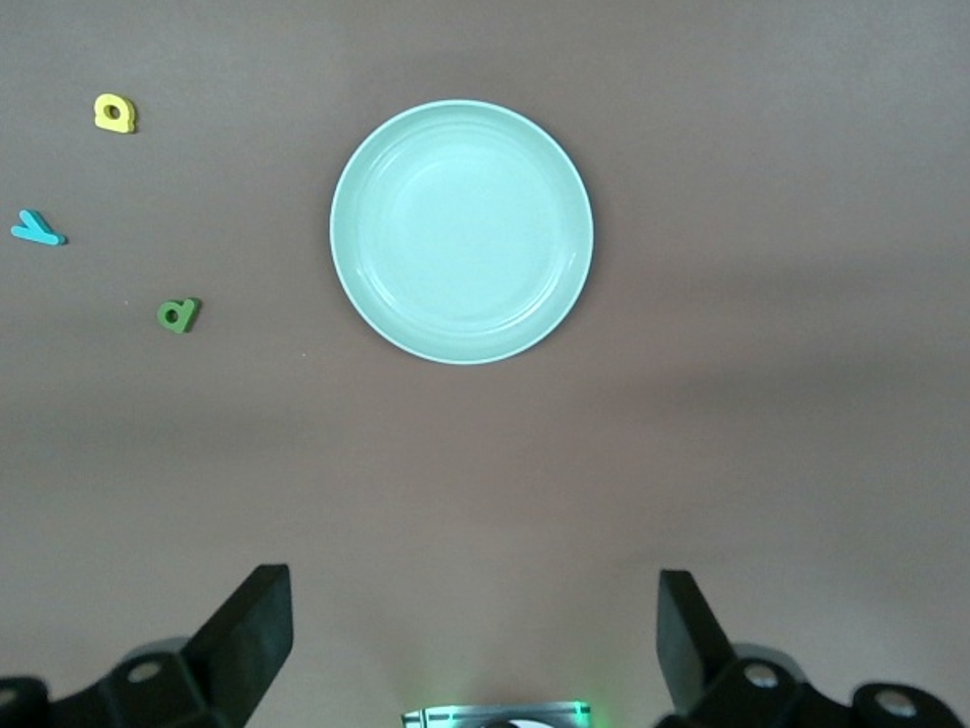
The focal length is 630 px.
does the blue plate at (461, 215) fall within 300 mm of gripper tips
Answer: No.
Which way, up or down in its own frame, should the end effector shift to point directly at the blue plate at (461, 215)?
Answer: Up.
